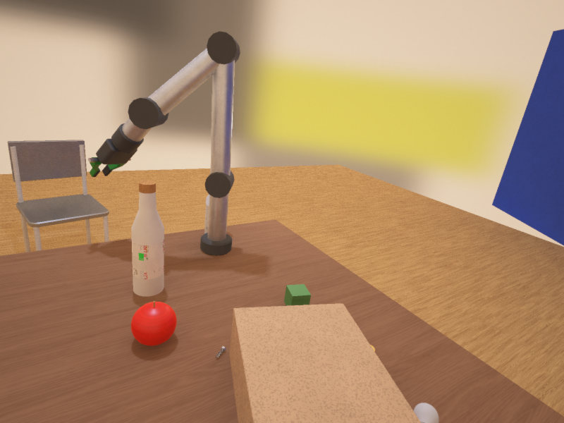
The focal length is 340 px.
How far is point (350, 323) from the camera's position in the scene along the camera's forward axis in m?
0.54

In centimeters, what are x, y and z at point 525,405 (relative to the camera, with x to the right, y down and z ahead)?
(39.2, 31.1, 55.1)

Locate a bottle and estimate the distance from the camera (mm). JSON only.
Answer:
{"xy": [147, 244], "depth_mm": 654}

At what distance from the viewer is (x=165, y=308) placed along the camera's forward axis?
568mm

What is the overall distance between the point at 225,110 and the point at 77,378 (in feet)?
1.88

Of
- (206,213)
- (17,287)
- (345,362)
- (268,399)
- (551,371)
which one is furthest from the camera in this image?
(551,371)

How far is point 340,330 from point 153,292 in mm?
391

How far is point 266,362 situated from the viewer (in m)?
0.44

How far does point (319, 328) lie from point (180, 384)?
221 millimetres

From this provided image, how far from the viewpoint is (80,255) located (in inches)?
31.76

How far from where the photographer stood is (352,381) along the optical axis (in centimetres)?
43.1

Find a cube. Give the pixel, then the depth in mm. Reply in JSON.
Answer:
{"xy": [297, 295], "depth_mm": 690}

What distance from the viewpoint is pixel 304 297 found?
2.284 feet

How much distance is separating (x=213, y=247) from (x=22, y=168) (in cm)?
199.1

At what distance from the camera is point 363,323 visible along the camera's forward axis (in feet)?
2.29

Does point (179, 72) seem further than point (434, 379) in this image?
Yes

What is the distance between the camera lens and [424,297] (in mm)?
2611

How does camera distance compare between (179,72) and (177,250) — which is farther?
(177,250)

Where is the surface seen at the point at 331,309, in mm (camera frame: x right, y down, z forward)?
(83, 162, 570)
